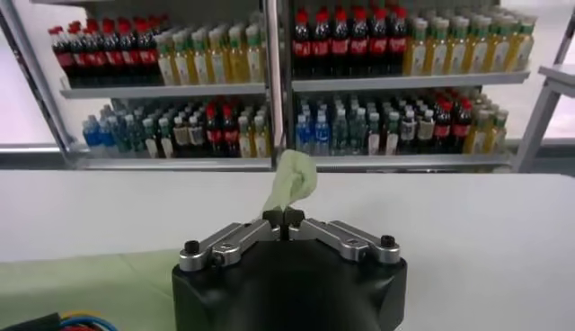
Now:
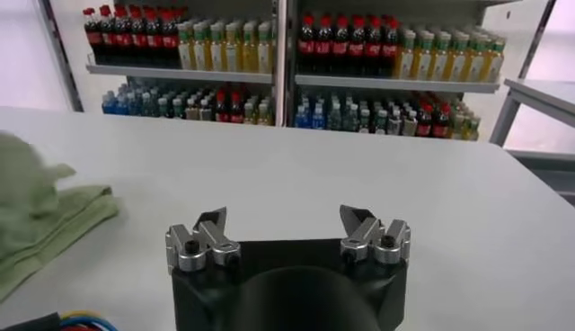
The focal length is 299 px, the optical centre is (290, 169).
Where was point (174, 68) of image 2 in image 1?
[156, 86]
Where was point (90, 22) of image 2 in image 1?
[58, 43]
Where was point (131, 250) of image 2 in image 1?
out of view
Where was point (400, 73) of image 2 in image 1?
[411, 69]
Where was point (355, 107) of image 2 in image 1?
[362, 111]
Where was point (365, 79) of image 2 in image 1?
[372, 80]
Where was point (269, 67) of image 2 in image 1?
[262, 74]
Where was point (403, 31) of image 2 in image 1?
[412, 20]
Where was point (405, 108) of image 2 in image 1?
[419, 107]
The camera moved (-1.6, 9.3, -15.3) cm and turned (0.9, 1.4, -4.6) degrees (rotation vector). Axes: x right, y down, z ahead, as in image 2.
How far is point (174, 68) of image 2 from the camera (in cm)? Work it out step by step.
Same point in image 1: (156, 86)
Lens distortion: small
Corrected for the turn = (156, 86) rotated by (-0.9, -1.4, 4.6) degrees = (155, 79)
Shift in x = 155 - 174 = -19 px
Pixels from centre = 155 - 290 = -135 px
Depth = (focal length × move right - pixels from centre × move ahead) / shift = (299 × (-1.6) - (-135) × (-15.3)) / (-19) = (-478.4 - 2065.5) / (-19) = -2543.9 / (-19) = 133.9 cm
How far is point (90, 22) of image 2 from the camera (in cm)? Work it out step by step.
Same point in image 1: (58, 43)
Lens distortion: small
Corrected for the turn = (58, 43) rotated by (-0.9, -1.4, 4.6) degrees = (59, 27)
Shift in x = 59 - 90 = -31 px
Pixels from centre = 59 - 290 = -231 px
Depth = (focal length × move right - pixels from centre × move ahead) / shift = (299 × (-1.6) - (-231) × (-15.3)) / (-31) = (-478.4 - 3534.3) / (-31) = -4012.7 / (-31) = 129.4 cm
